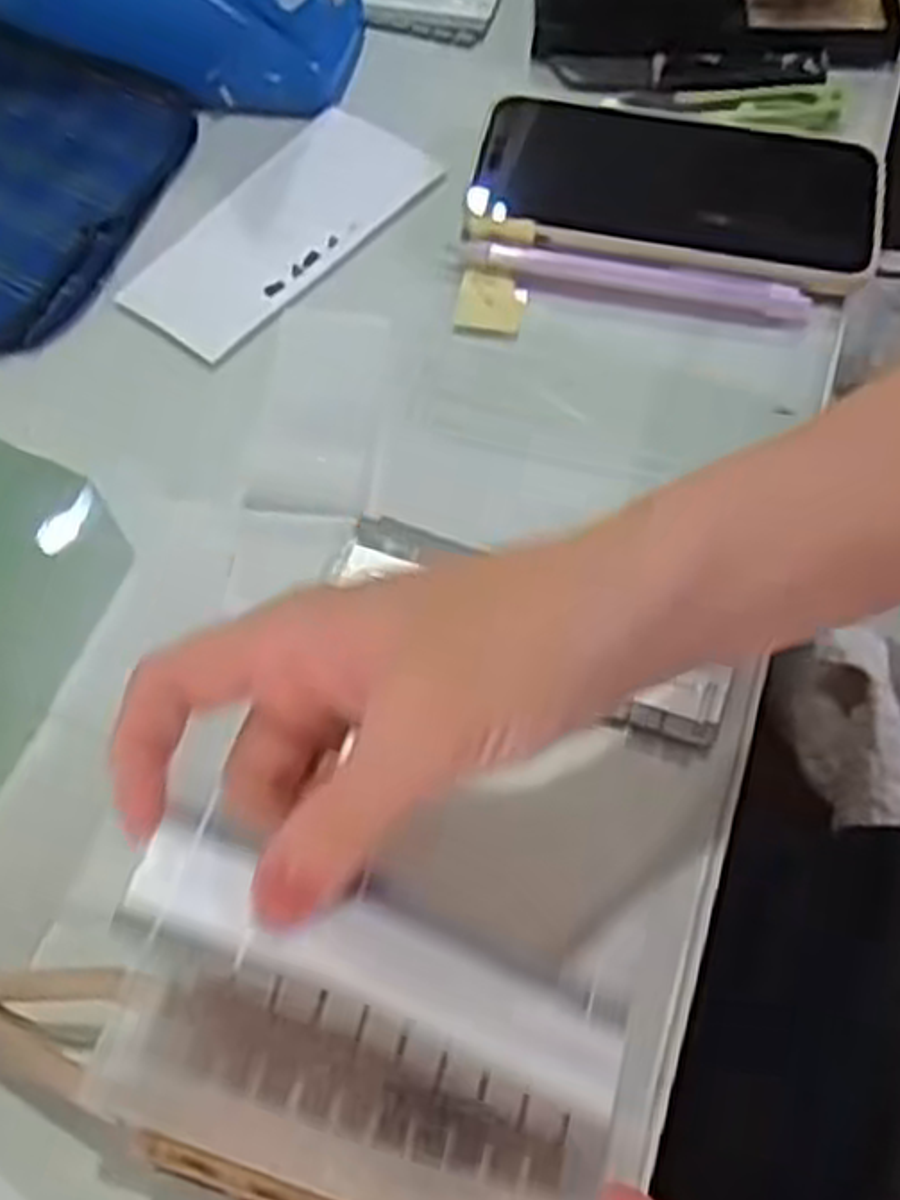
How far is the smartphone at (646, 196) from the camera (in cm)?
53.3
